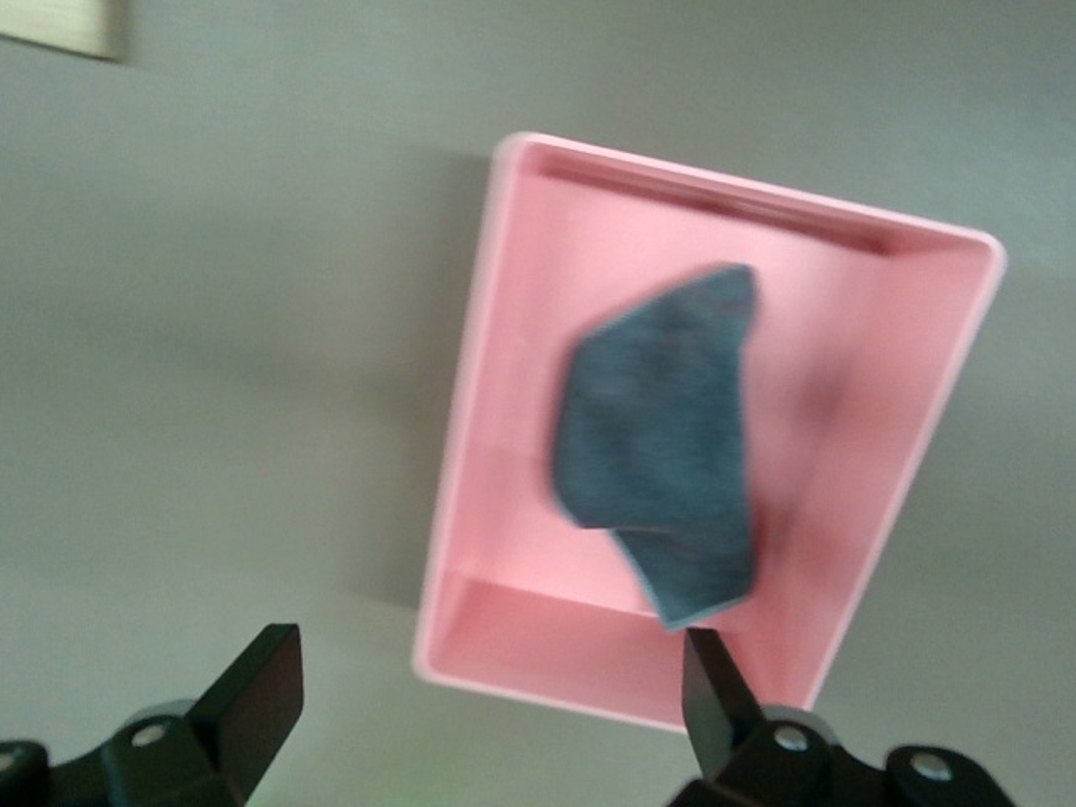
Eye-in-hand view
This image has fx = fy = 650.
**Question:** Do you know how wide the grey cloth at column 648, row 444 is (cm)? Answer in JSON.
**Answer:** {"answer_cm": 12.6}

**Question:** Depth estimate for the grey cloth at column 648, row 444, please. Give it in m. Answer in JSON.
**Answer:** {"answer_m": 0.427}

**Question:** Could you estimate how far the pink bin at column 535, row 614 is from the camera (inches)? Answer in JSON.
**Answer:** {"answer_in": 18.7}

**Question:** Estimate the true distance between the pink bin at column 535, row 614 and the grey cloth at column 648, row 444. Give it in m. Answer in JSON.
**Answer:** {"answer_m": 0.154}

